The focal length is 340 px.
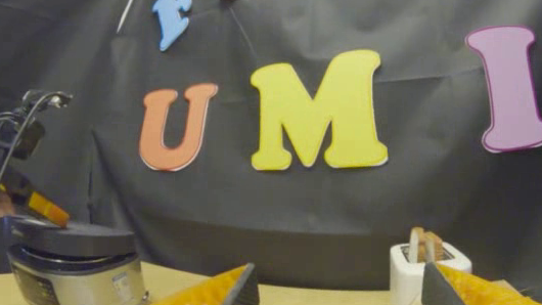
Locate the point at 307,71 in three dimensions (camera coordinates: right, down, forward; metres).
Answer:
(0.085, -0.226, 0.797)

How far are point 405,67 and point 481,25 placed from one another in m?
0.21

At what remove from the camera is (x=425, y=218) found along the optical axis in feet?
2.02

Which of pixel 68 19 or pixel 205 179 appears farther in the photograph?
pixel 68 19

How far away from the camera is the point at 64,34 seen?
109.7 cm

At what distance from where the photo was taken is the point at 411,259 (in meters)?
0.51

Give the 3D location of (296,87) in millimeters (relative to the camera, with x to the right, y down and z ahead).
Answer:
(59, -181, 808)

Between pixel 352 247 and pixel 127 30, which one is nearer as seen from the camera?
pixel 352 247

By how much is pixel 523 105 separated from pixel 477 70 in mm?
127

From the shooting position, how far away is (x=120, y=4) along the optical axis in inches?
50.47

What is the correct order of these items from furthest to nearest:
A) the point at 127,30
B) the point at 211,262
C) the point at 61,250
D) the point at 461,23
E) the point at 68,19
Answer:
the point at 127,30 > the point at 68,19 > the point at 211,262 > the point at 461,23 > the point at 61,250

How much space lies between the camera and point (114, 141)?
3.738 feet

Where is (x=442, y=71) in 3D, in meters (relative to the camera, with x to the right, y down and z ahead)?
(0.350, -0.195, 0.614)

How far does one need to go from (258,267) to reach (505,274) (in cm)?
58.6

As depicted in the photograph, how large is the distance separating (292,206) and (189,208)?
322mm

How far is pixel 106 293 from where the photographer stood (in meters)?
0.45

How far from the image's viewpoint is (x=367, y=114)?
70.0 cm

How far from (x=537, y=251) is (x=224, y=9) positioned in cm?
115.9

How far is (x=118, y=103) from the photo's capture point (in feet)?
3.87

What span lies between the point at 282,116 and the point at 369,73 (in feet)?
0.79

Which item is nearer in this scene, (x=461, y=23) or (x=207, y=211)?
(x=461, y=23)

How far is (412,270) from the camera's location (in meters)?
0.43

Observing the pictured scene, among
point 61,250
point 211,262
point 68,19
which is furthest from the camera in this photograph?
point 68,19
